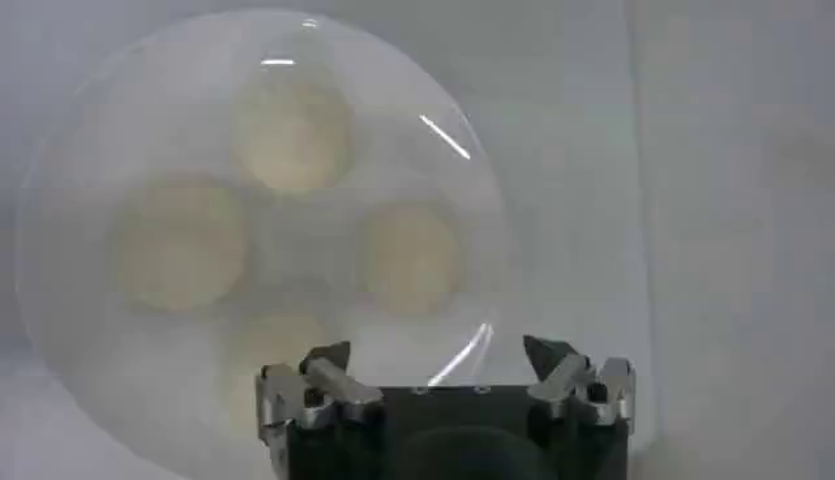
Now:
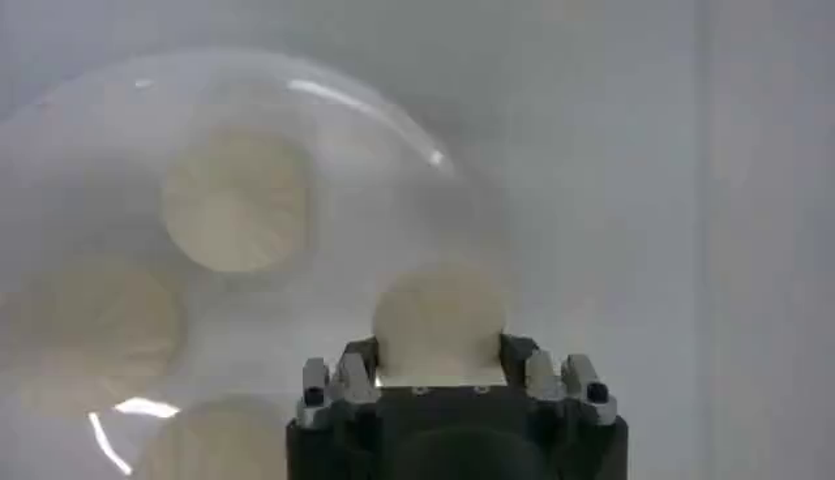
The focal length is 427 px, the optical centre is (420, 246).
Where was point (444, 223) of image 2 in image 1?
[425, 166]
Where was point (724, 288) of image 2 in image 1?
[612, 220]
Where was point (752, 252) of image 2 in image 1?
[628, 194]
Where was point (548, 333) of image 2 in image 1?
[500, 248]
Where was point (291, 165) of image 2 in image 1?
[316, 118]
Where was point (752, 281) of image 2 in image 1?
[629, 214]
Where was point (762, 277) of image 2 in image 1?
[635, 210]
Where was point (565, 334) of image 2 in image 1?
[511, 249]
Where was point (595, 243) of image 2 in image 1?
[527, 185]
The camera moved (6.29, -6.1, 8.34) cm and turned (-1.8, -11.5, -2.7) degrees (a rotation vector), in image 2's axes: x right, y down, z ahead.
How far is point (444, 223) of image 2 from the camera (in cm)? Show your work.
In image 1: (425, 166)
Lens distortion: small
Corrected for the turn = (425, 166) rotated by (1.8, 11.5, 2.7) degrees = (517, 152)
Shift in x = 517 - 444 = 73 px
Pixels from centre = 517 - 420 = 97 px
Depth = (focal length * move right - pixels from centre * move ahead) / shift = (427 * 6.29 - 97 * 8.34) / 73 = (2685.83 - 808.98) / 73 = 1876.85 / 73 = 25.7 cm
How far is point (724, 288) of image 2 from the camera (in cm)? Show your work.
In image 1: (612, 220)
Lens distortion: small
Corrected for the turn = (612, 220) rotated by (1.8, 11.5, 2.7) degrees = (729, 215)
Shift in y = 215 - 288 = -73 px
Pixels from centre = 215 - 246 = -31 px
Depth = (focal length * move down - pixels from centre * move ahead) / shift = (427 * (-6.1) - (-31) * 8.34) / (-73) = (-2604.7 - (-258.54)) / (-73) = -2346.16 / (-73) = 32.1 cm
